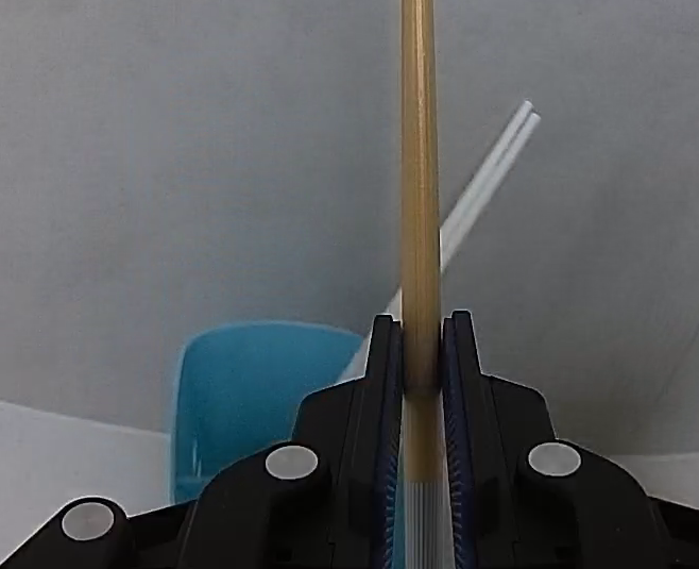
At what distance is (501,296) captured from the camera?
29.9 centimetres

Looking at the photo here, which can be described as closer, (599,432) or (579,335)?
(579,335)

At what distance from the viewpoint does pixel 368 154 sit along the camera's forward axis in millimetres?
253

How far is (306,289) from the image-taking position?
0.970 feet

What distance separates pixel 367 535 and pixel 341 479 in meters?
0.011

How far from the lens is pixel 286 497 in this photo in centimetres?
8.0

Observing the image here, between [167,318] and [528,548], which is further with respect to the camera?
[167,318]

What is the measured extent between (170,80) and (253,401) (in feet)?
0.450

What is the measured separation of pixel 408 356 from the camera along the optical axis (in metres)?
0.127

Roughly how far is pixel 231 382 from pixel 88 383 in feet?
0.393

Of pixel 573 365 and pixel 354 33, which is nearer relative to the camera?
pixel 354 33

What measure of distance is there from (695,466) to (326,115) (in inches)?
13.45

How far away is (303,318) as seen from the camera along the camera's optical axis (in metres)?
0.306

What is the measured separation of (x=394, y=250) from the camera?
28.2cm

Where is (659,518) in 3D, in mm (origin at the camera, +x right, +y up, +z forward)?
(37, -31, 72)

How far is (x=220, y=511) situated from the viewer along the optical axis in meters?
0.077

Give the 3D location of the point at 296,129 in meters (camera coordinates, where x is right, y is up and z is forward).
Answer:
(-0.021, 0.059, 0.246)
